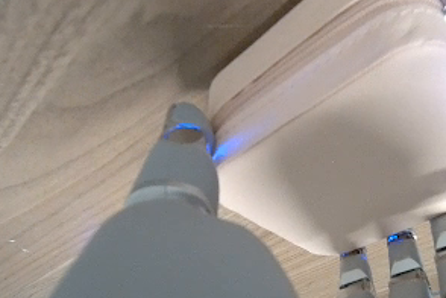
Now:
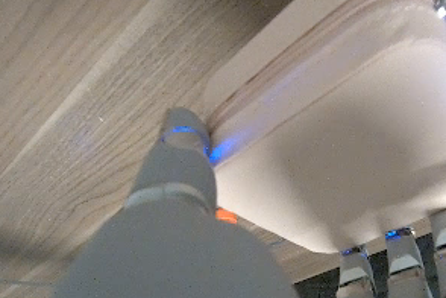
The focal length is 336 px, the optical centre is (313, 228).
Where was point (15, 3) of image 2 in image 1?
[106, 150]
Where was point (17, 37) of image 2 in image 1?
[97, 175]
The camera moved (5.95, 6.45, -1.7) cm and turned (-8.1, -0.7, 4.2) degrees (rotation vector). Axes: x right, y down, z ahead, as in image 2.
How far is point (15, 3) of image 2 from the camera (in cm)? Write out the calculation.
Match in image 1: (106, 150)
Lens distortion: small, but non-square pixels can throw off triangulation
Depth by eye: about 19.8 cm
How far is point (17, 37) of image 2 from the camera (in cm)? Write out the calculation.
Match in image 1: (97, 175)
Lens distortion: small, but non-square pixels can throw off triangulation
Depth by eye: about 21.4 cm
